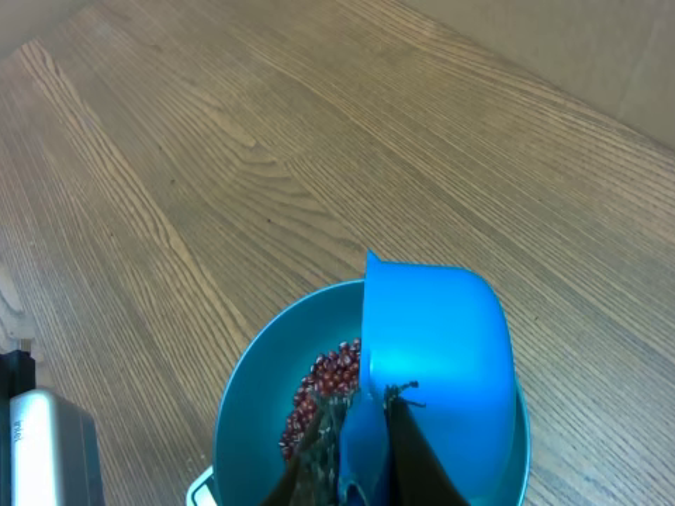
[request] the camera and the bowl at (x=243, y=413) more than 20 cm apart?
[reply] Yes.
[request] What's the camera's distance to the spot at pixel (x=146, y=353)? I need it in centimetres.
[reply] 41.4 cm.
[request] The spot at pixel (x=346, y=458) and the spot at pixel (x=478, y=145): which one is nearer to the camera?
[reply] The spot at pixel (x=346, y=458).
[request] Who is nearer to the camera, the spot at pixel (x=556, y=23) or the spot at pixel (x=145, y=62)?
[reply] The spot at pixel (x=556, y=23).
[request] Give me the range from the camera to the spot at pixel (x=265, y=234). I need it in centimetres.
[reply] 44.2 cm.
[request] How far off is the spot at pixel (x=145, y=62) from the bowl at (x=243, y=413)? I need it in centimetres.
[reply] 53.9 cm.
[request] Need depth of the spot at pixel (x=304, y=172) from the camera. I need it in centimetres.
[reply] 46.7 cm.
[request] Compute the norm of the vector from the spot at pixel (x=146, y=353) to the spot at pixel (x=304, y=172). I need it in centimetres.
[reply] 22.2 cm.
